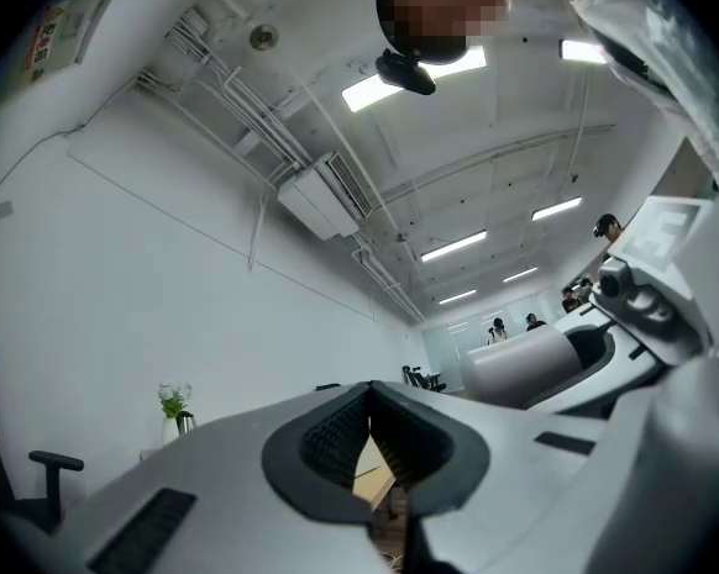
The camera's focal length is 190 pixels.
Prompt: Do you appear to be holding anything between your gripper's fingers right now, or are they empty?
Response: They look empty

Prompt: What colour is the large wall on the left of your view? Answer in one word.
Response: White

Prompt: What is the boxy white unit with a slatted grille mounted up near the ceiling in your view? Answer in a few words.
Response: An air conditioning unit

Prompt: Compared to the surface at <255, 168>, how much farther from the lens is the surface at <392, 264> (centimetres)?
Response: Estimated 296 cm.

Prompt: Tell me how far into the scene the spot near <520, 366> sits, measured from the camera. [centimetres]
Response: Depth: 11 cm.

